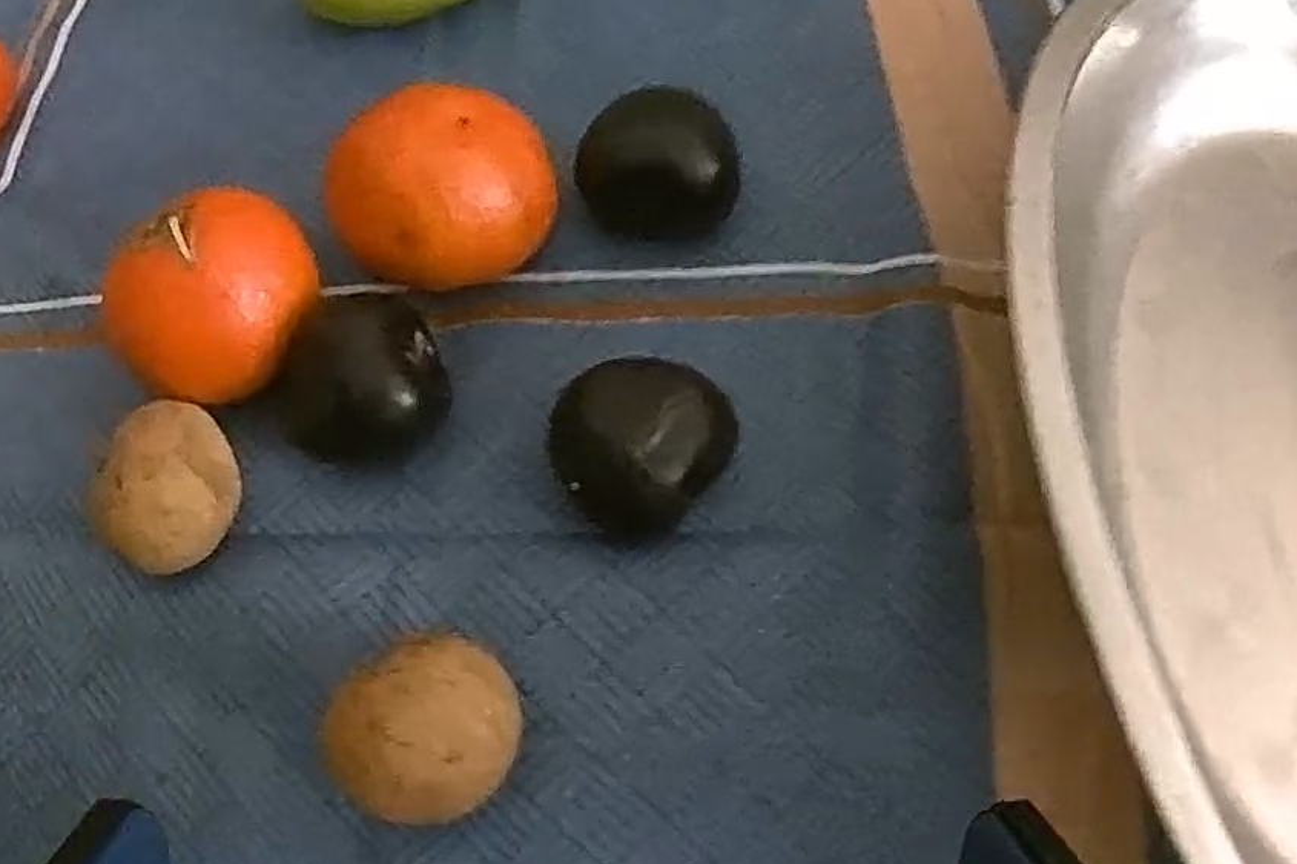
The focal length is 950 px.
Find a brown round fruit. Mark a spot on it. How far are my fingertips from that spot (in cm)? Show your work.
Where the fingertips would meet: at (564, 799), depth ≈ 12.9 cm
Brown round fruit: at (421, 734), depth ≈ 11.4 cm
Ahead = object depth - fingertip depth = 11.4 - 12.9 = -1.5 cm
Right of the fingertips ≈ -1.8 cm
Down from the fingertips ≈ -1.2 cm
Straight-line distance = √(ahead² + right² + down²) = √((-1.5)² + (-1.8)² + (-1.2)²) = 2.6 cm
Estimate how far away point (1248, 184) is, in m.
0.147
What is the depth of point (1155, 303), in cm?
14.2
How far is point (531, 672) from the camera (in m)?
0.136
